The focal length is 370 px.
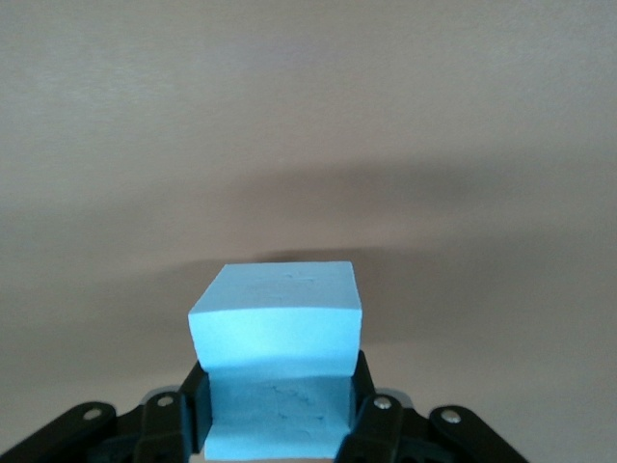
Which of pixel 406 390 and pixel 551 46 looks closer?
pixel 551 46

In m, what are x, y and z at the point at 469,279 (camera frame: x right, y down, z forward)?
(0.101, 0.029, 0.236)

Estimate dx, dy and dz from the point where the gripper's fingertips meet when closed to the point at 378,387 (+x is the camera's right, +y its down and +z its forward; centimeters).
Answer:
(5.7, 4.5, 9.0)

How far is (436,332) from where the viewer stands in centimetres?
24.5

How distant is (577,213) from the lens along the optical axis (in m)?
0.23

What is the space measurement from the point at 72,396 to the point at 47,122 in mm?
173

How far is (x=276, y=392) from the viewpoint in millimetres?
135

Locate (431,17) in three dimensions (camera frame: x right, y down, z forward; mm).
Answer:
(64, -114, 195)

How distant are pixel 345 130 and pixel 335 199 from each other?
0.04m

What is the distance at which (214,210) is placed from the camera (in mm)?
215

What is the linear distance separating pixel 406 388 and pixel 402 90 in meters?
0.19

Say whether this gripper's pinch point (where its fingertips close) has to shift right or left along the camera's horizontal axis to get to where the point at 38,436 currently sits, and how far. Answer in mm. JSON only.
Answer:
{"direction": "left", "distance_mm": 62}

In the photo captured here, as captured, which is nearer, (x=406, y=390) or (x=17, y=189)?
(x=17, y=189)

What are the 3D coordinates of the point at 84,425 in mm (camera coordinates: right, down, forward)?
(-63, 53, 102)

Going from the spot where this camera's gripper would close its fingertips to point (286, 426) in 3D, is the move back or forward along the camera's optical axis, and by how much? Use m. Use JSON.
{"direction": "back", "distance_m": 0.026}

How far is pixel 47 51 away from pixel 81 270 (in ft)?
0.39

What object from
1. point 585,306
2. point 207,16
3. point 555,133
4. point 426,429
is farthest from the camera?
point 585,306

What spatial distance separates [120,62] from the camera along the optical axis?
0.19 metres

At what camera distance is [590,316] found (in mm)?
249

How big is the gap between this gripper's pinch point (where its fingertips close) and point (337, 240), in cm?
8.6

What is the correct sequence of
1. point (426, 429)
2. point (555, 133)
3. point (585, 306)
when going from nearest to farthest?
point (426, 429) < point (555, 133) < point (585, 306)

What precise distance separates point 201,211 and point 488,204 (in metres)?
0.17

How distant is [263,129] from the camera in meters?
0.20

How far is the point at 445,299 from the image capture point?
23.9 cm

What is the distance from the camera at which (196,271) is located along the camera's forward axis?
22.4 cm

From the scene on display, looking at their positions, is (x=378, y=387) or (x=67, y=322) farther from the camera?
(x=378, y=387)

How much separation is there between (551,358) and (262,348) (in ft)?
0.74
